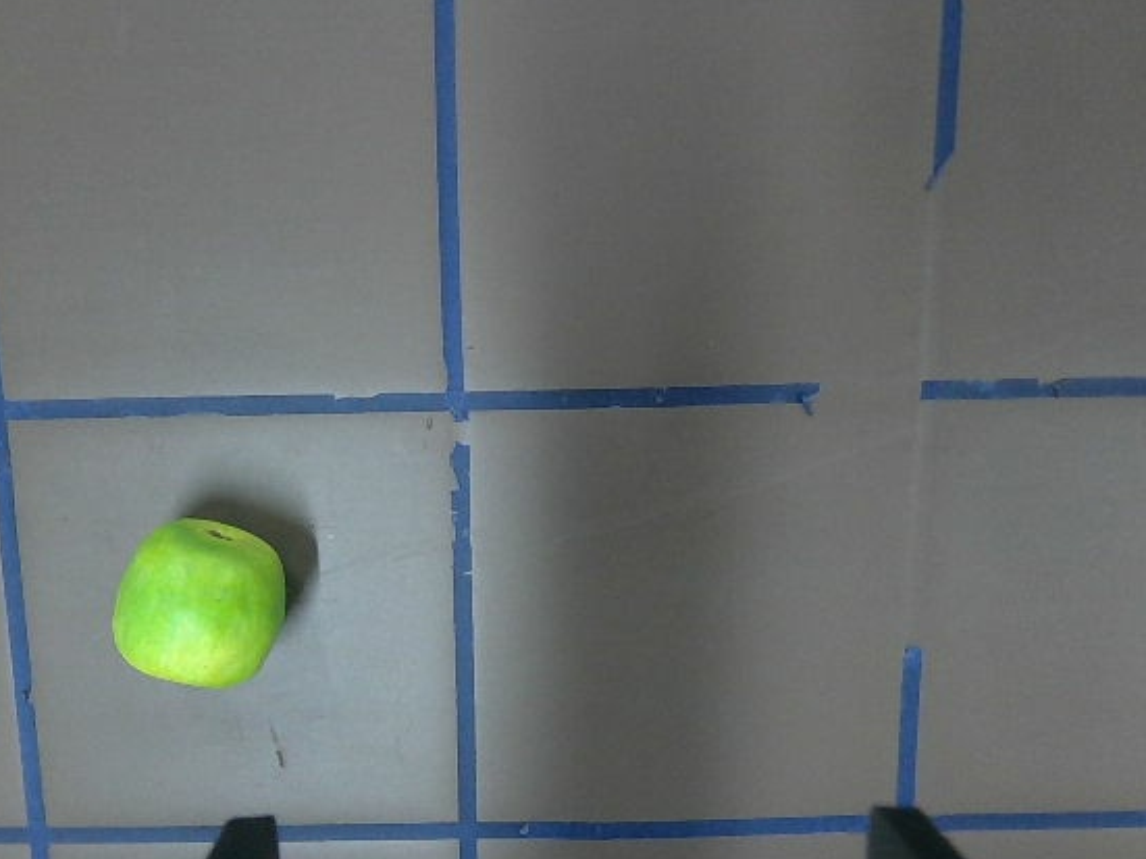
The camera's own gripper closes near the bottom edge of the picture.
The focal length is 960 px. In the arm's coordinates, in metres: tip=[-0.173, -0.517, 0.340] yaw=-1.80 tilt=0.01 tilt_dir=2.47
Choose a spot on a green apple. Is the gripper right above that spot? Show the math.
Green apple: pixel (198, 604)
Where the gripper would land: (525, 512)
Offset right in the image ≈ -0.152 m
Offset up in the image ≈ -0.028 m
Image right, in the arm's axes = (cos(yaw), sin(yaw)) = (cos(-1.80), sin(-1.80)) = (-0.227, -0.974)
Image up, in the arm's axes = (-sin(yaw), cos(yaw)) = (0.974, -0.227)
Move = offset right · image right + offset up · image up = -0.152 · (-0.227, -0.974) + (-0.028) · (0.974, -0.227) = (0.007, 0.154) m
Target = tip + move = (-0.173, -0.517) + (0.007, 0.154) = (-0.166, -0.363) m
Distance to move = √(0.007² + 0.154²) = 0.154 m
Lined up (within 0.02 m)? 0.154 ≥ 0.02, so no
